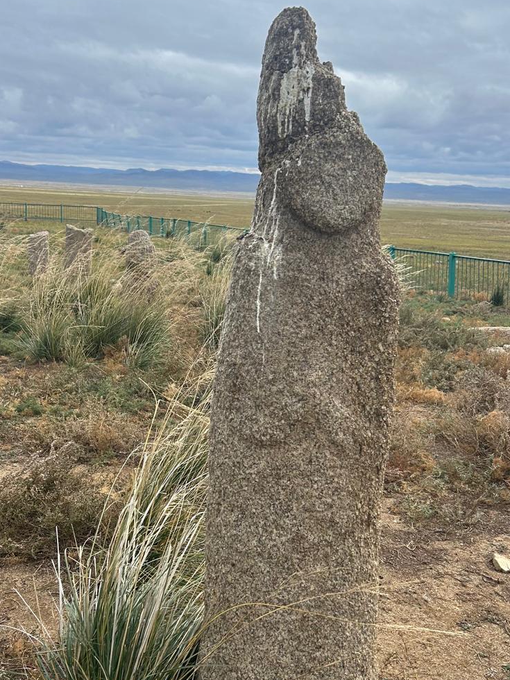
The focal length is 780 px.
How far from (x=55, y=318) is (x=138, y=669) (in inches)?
275

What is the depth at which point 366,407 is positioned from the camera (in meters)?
2.50

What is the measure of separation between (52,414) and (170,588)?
14.5 feet

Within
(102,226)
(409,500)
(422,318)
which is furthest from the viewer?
(102,226)

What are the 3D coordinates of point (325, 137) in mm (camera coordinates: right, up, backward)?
(214, 621, -2438)

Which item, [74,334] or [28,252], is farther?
[28,252]

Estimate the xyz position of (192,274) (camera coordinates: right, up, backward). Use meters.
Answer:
(-0.90, 0.94, -11.25)

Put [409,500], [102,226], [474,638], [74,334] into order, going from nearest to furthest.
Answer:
[474,638]
[409,500]
[74,334]
[102,226]

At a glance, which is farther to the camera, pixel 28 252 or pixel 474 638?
pixel 28 252

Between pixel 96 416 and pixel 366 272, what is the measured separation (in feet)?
15.0

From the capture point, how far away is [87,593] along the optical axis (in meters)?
2.91

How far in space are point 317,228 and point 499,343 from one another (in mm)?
9884

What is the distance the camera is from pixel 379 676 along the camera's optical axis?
320 cm

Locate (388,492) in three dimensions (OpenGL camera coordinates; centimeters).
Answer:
(100, -115, -584)

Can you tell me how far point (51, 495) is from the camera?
4.64 metres

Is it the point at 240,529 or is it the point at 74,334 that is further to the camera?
the point at 74,334

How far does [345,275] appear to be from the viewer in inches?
97.5

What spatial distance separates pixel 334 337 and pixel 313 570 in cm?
75

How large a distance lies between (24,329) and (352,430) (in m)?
8.56

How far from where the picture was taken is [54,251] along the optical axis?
1714 centimetres

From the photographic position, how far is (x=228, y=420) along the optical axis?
249cm

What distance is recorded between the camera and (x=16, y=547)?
427 centimetres

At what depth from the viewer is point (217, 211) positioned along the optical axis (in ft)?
260
